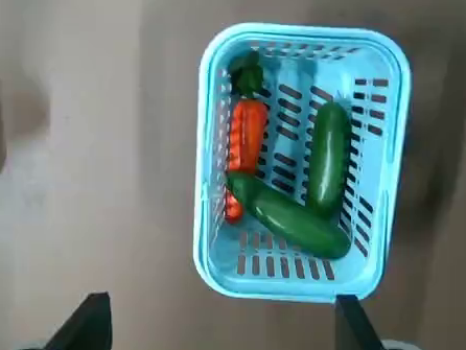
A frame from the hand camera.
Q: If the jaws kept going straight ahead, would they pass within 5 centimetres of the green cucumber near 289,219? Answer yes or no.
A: No.
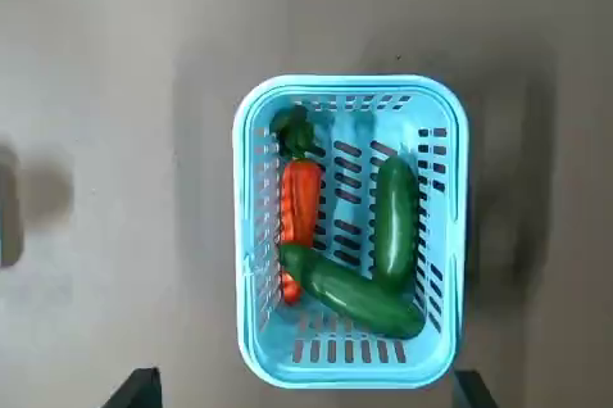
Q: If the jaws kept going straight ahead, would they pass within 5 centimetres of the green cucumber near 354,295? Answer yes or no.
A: No.
